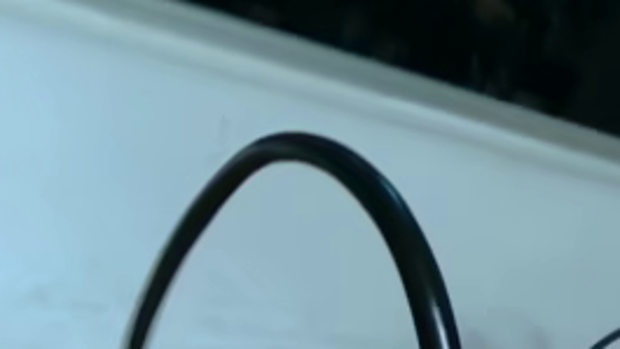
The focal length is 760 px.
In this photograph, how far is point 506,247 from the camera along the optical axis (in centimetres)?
65.4

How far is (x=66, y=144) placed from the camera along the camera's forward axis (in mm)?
544

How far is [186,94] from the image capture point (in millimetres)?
539

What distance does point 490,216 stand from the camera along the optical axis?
2.077ft

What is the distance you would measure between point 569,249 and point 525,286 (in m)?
0.054

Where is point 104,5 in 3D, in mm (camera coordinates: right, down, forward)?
(-127, -107, 509)

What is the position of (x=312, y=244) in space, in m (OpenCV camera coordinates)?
(0.005, 0.055, 0.618)

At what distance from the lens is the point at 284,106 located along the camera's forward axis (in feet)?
1.819

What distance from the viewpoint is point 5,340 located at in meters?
0.615

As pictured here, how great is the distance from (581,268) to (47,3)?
0.489 m

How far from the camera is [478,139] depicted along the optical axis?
596mm

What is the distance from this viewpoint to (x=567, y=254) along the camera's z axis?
2.200ft

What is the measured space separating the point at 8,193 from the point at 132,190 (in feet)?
0.255

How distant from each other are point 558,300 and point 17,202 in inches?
18.21

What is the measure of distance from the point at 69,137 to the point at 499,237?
1.140 feet

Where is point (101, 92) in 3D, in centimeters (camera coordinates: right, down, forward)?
(-13.2, -5.4, 53.0)

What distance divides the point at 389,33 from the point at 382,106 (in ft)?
0.572

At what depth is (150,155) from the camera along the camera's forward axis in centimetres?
55.7
